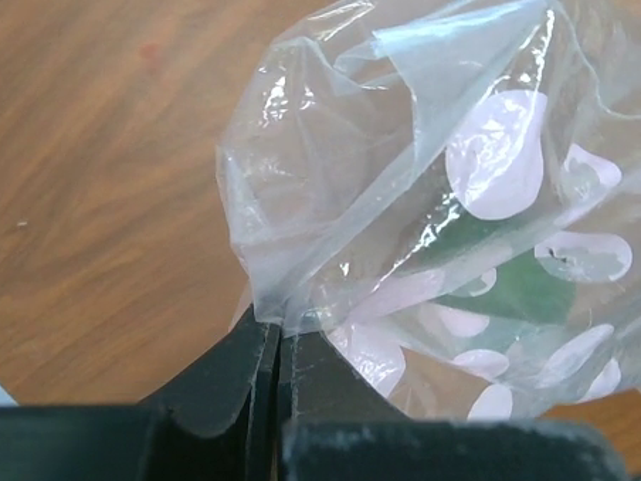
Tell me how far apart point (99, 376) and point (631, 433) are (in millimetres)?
362

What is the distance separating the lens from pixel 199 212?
13.25 inches

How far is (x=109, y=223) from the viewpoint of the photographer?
34.2cm

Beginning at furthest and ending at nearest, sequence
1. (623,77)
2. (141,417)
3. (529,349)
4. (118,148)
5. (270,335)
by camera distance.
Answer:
(118,148), (623,77), (529,349), (270,335), (141,417)

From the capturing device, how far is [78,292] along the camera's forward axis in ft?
1.18

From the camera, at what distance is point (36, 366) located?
38.1cm

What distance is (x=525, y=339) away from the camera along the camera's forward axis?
0.20 metres

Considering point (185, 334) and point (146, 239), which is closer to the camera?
point (146, 239)

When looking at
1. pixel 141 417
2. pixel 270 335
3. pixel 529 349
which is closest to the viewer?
pixel 141 417

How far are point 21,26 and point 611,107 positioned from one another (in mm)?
312

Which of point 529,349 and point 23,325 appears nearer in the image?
point 529,349

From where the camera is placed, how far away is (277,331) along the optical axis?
0.11 m

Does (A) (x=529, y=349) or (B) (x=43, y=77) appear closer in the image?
(A) (x=529, y=349)

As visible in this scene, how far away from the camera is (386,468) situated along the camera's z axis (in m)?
0.03

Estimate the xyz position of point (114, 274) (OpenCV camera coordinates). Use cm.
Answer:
(-13.2, 2.2, 35.4)

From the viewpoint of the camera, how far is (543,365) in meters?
0.20

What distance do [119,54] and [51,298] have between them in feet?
0.55

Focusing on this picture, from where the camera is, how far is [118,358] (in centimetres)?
37.6

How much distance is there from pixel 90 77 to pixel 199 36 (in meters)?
0.07

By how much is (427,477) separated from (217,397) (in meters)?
0.05

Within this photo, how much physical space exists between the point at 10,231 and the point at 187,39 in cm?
16.9

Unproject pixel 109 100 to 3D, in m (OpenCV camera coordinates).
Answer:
(-0.122, -0.082, 0.315)

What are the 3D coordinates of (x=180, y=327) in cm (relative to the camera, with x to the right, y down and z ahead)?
(-9.2, 5.6, 36.5)
